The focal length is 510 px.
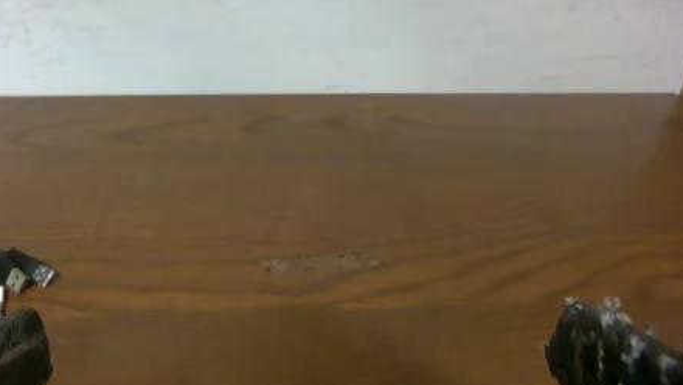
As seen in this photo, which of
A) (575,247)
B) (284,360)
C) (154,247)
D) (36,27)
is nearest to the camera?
(284,360)

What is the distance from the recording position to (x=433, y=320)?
0.327 meters

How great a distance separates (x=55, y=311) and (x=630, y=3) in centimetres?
67.1

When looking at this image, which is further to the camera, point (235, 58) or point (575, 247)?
point (235, 58)

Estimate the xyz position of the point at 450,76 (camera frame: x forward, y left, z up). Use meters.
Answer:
(0.628, -0.132, 0.142)

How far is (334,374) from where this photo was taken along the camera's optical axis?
286 mm

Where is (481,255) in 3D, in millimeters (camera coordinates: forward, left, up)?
(385, -102, -46)

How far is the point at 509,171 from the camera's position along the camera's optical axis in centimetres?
48.9

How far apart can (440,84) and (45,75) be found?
47.0 cm

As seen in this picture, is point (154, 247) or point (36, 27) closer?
point (154, 247)

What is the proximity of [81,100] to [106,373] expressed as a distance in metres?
0.394

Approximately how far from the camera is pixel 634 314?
0.347 m

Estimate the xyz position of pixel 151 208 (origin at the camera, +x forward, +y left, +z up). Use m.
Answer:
(0.399, 0.156, -0.013)

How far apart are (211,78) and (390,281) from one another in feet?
1.161

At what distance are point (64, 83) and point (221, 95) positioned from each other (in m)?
0.184

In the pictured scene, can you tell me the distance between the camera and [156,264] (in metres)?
0.345

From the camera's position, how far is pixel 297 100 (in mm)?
595

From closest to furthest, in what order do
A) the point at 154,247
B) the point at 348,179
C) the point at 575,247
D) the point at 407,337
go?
1. the point at 407,337
2. the point at 154,247
3. the point at 575,247
4. the point at 348,179

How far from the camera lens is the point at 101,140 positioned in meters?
0.482

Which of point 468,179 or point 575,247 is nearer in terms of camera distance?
point 575,247

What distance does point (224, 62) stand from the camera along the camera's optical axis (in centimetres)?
57.4

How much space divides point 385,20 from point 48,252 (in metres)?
0.424

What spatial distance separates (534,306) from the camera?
0.345 metres
